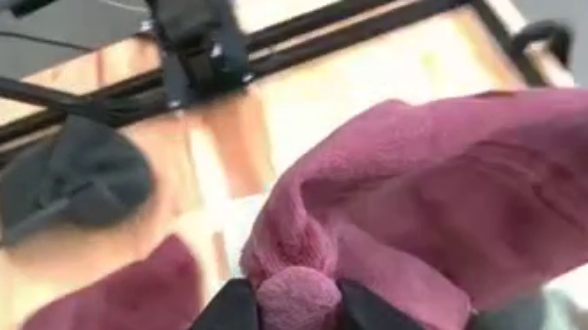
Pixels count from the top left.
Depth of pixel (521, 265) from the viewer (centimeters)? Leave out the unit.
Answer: 14.8
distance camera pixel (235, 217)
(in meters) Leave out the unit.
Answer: 0.678
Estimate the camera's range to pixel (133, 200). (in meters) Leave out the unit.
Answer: 0.700
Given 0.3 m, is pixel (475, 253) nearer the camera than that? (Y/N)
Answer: Y
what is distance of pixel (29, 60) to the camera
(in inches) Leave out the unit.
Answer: 90.7
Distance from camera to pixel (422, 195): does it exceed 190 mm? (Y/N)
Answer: N
